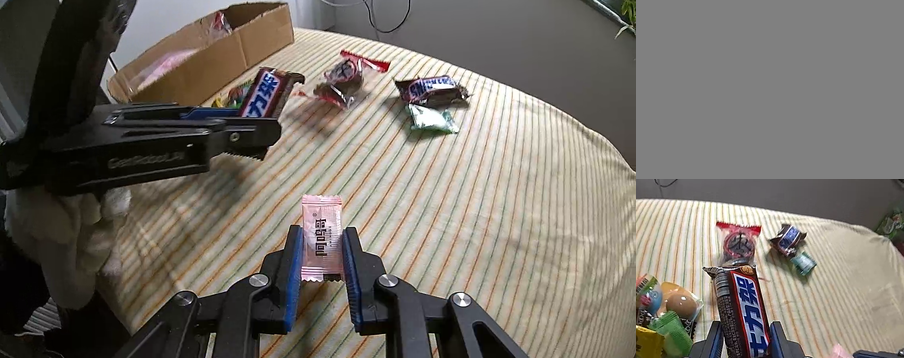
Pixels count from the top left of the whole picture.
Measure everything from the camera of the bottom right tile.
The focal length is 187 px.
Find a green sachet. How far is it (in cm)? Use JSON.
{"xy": [803, 262], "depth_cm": 22.5}
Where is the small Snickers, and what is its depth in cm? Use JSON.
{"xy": [788, 239], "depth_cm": 23.5}
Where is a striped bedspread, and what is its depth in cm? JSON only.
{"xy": [856, 295], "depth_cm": 22.4}
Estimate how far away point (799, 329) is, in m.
0.171
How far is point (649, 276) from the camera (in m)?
0.144
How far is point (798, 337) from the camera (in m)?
0.165
